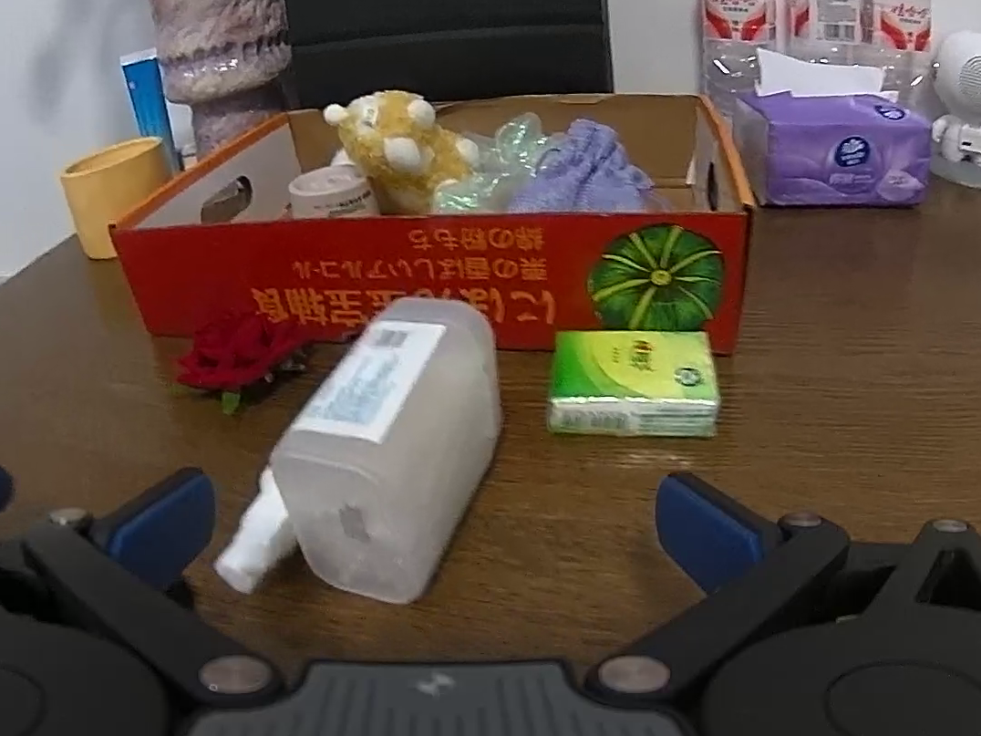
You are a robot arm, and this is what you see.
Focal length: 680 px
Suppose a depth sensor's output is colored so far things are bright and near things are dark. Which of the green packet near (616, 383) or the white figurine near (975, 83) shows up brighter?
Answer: the white figurine
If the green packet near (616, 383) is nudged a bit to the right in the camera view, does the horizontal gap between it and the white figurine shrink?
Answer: yes
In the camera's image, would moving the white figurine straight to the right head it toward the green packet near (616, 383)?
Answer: no
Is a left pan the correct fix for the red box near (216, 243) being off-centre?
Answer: yes
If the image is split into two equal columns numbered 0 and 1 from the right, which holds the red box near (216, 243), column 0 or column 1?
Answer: column 1
